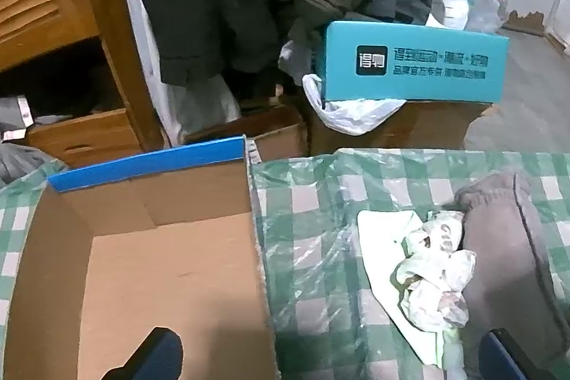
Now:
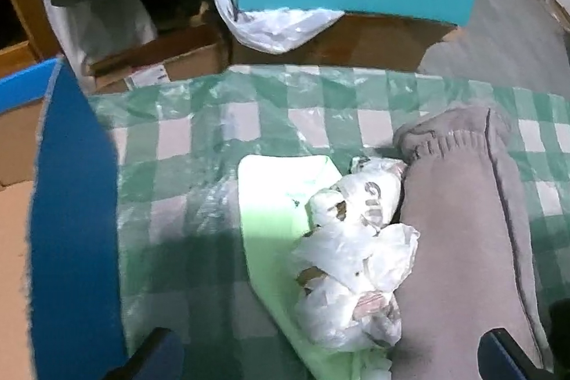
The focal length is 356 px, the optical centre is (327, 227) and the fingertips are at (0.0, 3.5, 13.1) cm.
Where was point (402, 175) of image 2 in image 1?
[462, 220]
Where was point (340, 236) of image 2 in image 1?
[428, 257]
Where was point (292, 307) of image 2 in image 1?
[400, 303]
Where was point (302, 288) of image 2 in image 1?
[406, 290]
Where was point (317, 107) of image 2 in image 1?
[401, 178]
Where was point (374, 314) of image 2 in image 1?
[450, 306]
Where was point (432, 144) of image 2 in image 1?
[480, 199]
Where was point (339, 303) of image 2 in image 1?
[430, 297]
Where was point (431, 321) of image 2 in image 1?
[486, 313]
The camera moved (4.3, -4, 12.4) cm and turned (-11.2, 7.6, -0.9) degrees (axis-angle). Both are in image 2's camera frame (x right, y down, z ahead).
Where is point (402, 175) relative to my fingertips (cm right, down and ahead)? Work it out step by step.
Same point in image 1: (462, 220)
Lens distortion: small
With the camera's turn undone = (462, 220) rotated by (11.2, -7.6, 0.9) degrees = (413, 153)
Parallax in y = 153 - 175 = -22 px
Pixels from centre = 153 - 227 = -74 px
Depth = (focal length * move down - pixels from centre * move ahead) / parallax = (356 * (-4) - (-74) * 12.4) / (-22) = (-1424 - (-917.6)) / (-22) = -506.4 / (-22) = 23.0 cm
Right of the camera = (x - centre x) * depth / focal length = (402 - 327) * 23.0 / 356 = 4.8 cm
Down from the camera = (y - centre y) * depth / focal length = (175 - 227) * 23.0 / 356 = -3.4 cm
From the fingertips = (right, down, depth) - fingertips = (4.8, -3.4, 23.0) - (0.0, 3.5, 13.1) = (4.8, -6.9, 9.9) cm
Would closing now pinch that exact spot? no
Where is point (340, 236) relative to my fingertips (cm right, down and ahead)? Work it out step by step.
Same point in image 1: (428, 257)
Lens distortion: small
With the camera's turn undone = (428, 257) rotated by (11.2, -7.6, 0.9) degrees = (379, 188)
Parallax in y = 188 - 236 = -48 px
Pixels from centre = 188 - 227 = -39 px
Depth = (focal length * move down - pixels from centre * move ahead) / parallax = (356 * (-4) - (-39) * 12.4) / (-48) = (-1424 - (-483.6)) / (-48) = -940.4 / (-48) = 19.6 cm
Right of the camera = (x - centre x) * depth / focal length = (340 - 327) * 19.6 / 356 = 0.7 cm
Down from the camera = (y - centre y) * depth / focal length = (236 - 227) * 19.6 / 356 = 0.5 cm
From the fingertips = (right, down, depth) - fingertips = (0.7, 0.5, 19.6) - (0.0, 3.5, 13.1) = (0.7, -3.0, 6.5) cm
Would closing now pinch that exact spot? no
